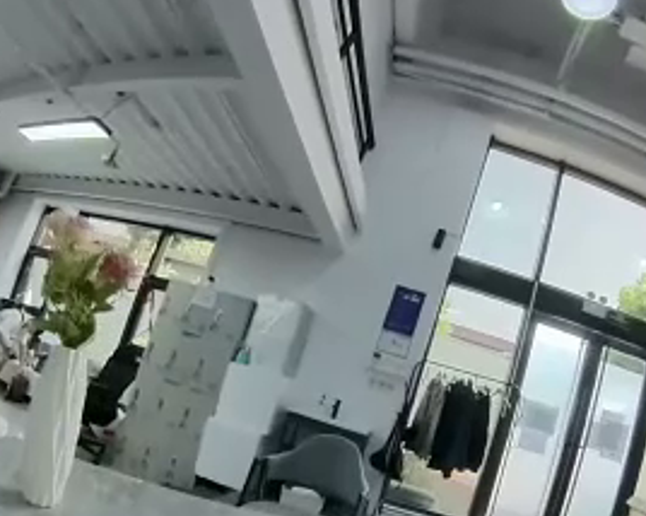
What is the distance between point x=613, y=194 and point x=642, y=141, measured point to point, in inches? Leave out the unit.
29.3
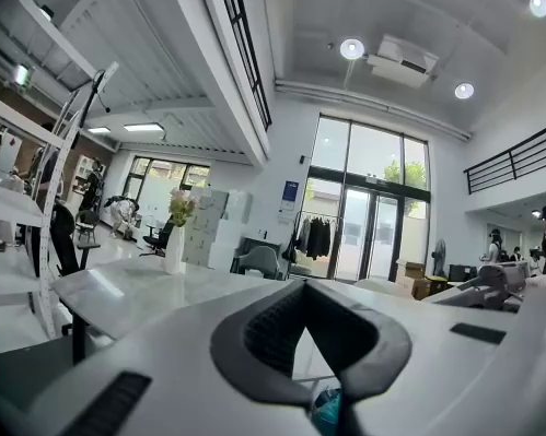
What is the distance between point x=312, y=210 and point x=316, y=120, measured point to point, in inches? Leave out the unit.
95.5
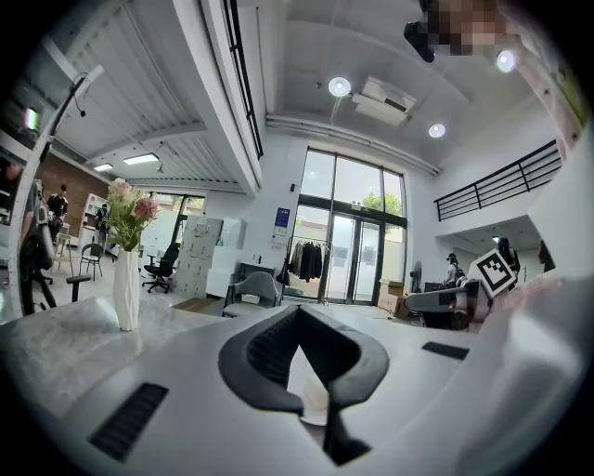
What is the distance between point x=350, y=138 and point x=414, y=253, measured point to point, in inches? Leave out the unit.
153.6
